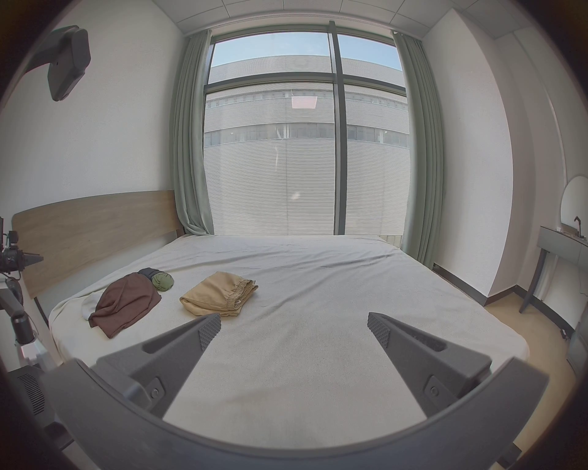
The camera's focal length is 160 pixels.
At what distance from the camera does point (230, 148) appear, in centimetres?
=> Approximately 143.1 centimetres.
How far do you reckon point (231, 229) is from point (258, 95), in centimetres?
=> Approximately 145.0 centimetres.
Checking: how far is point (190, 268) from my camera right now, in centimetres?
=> Approximately 79.0 centimetres.
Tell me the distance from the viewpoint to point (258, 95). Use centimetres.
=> Approximately 128.8 centimetres.
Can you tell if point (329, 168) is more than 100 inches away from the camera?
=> No.
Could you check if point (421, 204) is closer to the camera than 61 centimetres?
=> No.
